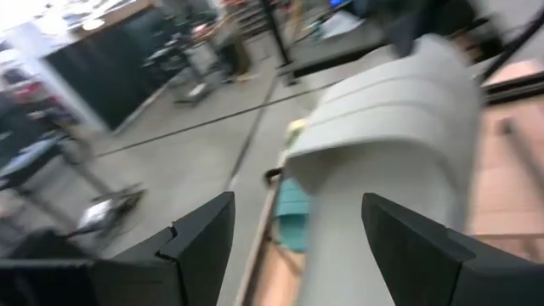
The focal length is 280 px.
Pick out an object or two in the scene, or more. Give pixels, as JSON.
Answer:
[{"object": "slide", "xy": [399, 119]}]

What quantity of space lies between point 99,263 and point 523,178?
0.690 meters

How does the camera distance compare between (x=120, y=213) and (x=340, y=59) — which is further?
(x=120, y=213)

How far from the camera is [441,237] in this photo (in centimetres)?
6.8

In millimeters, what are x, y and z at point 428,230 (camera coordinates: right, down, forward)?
(41, 20, 72)

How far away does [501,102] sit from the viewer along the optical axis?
0.662 meters

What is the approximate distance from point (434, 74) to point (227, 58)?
433.7 cm

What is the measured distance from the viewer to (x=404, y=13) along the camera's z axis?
0.653ft

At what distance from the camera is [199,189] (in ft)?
8.122

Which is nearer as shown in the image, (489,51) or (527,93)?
(489,51)

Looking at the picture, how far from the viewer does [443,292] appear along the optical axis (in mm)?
63

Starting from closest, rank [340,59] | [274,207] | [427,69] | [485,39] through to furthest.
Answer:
1. [427,69]
2. [485,39]
3. [274,207]
4. [340,59]

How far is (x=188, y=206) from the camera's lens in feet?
7.767

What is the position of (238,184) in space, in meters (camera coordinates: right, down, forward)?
(-0.296, 0.238, 2.264)

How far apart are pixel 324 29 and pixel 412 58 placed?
3.976 feet

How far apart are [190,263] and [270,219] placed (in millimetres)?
687

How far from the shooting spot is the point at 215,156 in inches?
108.55

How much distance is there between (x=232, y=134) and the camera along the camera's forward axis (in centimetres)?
293.2
